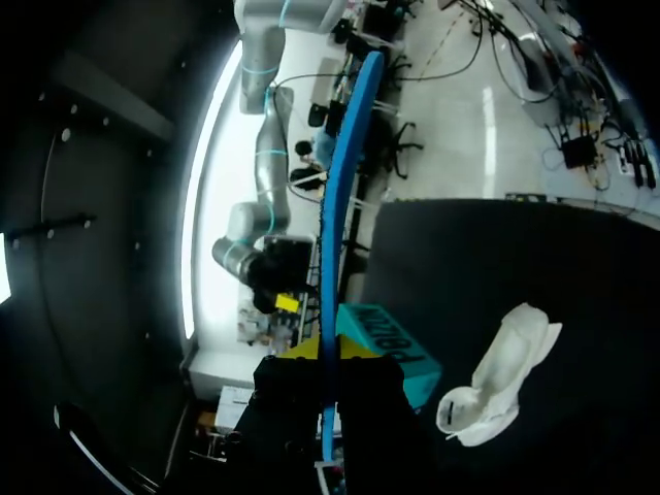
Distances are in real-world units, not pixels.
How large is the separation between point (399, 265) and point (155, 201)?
3.285 m

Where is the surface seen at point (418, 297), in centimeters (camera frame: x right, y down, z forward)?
(24.3, 12.4, 57.3)

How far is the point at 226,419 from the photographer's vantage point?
2.119 m

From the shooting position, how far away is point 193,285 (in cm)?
299.7

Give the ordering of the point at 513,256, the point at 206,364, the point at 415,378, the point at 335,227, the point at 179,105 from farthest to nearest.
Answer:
1. the point at 206,364
2. the point at 179,105
3. the point at 415,378
4. the point at 513,256
5. the point at 335,227

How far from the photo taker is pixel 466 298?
15.60 inches

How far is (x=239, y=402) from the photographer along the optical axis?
2488mm

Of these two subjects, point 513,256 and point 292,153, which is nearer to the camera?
point 513,256

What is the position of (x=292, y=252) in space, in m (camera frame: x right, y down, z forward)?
(-0.499, -0.020, 2.720)

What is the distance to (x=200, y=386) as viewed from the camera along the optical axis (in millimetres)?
2765

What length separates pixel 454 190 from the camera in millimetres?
1398

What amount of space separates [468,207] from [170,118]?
356.5 centimetres

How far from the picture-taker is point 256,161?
24.43 inches

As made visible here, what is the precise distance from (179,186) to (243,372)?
303.7 cm

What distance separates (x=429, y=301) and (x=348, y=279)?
2.911m

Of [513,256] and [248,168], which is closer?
[513,256]

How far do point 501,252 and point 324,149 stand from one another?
204.4 cm

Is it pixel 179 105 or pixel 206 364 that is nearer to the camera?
pixel 179 105

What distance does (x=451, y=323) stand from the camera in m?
0.429

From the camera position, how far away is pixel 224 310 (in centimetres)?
318.3

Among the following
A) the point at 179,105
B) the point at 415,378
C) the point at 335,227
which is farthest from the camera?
the point at 179,105

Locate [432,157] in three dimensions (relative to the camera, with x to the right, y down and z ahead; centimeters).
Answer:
(89.7, -86.1, 165.8)

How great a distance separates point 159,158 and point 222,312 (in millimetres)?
2642
